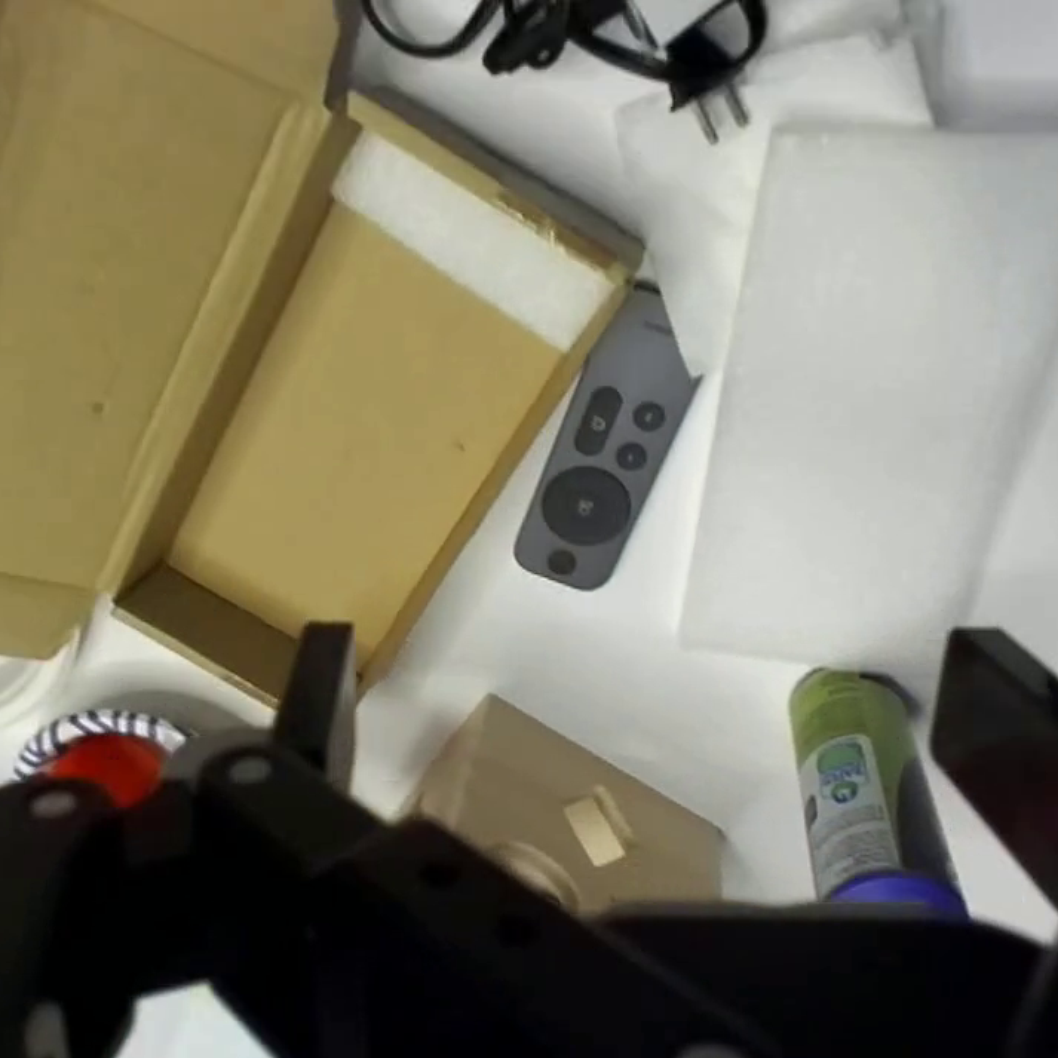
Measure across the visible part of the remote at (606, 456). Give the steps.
Real size ≈ 13.0 cm
Edges: (553, 581), (667, 315)
Size in the image = √((667 - 553)² + (581 - 315)²) = 289 px
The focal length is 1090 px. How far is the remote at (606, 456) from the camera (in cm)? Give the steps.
Distance = focal length × real size / size in the image = 1090 × 13.0 / 289 = 49.0 cm
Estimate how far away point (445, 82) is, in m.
0.408
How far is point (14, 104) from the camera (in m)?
0.359
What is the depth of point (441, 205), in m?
0.422
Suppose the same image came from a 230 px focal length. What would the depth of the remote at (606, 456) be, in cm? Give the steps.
Distance = focal length × real size / size in the image = 230 × 13.0 / 289 = 10.3 cm
